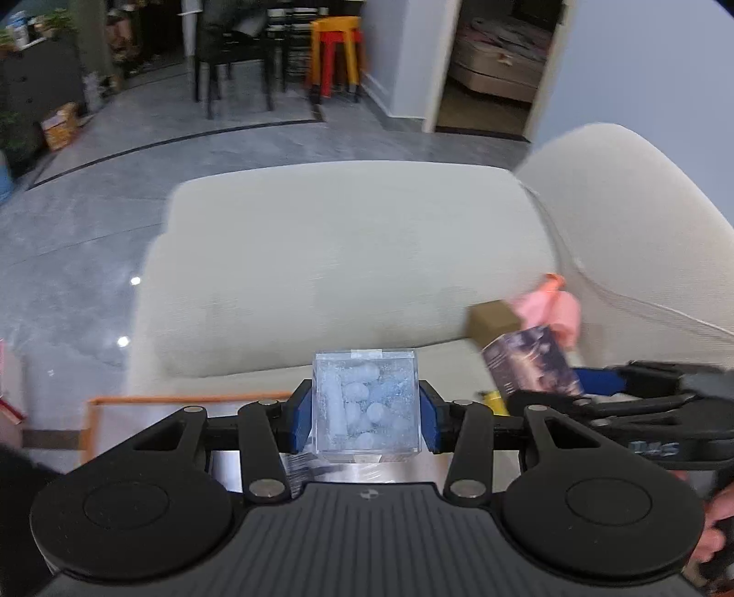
Which lies at a shorter distance from the camera: pixel column 513, row 64 or pixel column 158, row 129?
=> Pixel column 158, row 129 is nearer the lens.
Where in the image can you see the cream sofa?
=> column 349, row 257
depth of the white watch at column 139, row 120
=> I can't see the white watch here.
